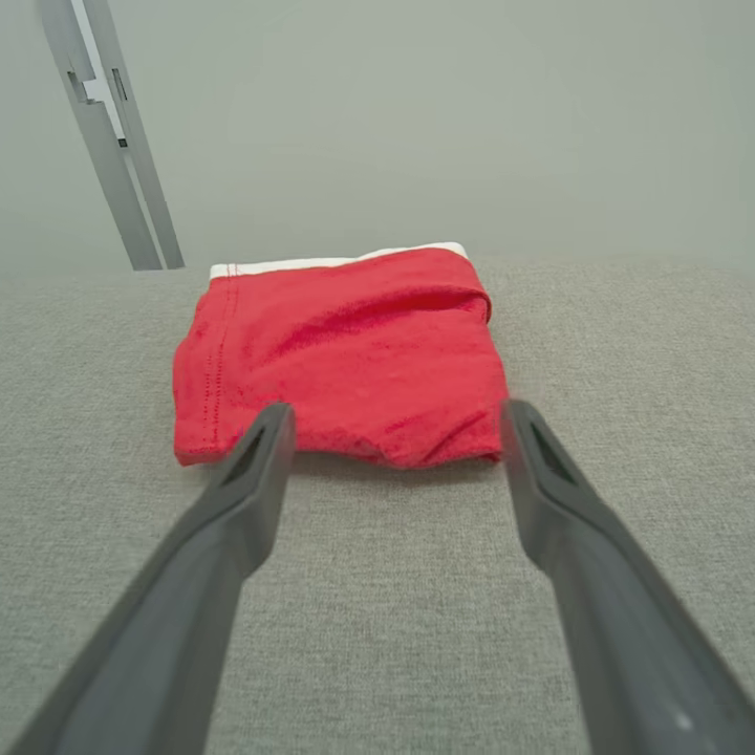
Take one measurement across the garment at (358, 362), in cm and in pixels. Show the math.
Physical span: about 15.7 cm
Edges: (173, 380), (494, 349)
Span in the image = sqrt((494 - 173)^2 + (380 - 349)^2) = 322 px
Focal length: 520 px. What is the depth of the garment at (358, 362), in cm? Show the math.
Depth = focal length * physical span / span in the image = 520 * 15.7 / 322 = 25.4 cm
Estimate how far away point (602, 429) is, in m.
0.25
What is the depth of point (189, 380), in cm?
24.2
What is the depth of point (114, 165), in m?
0.68
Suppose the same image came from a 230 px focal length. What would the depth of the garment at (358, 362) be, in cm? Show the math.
Depth = focal length * physical span / span in the image = 230 * 15.7 / 322 = 11.2 cm
